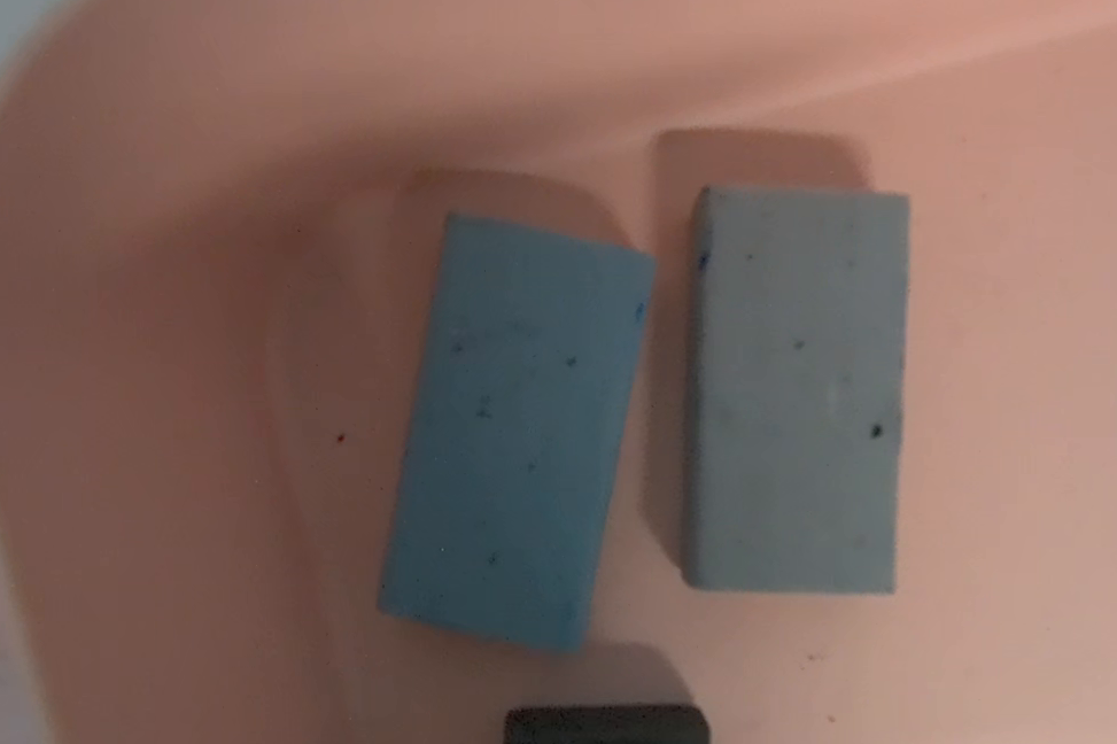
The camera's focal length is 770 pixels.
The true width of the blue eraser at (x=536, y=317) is 2.3 cm.
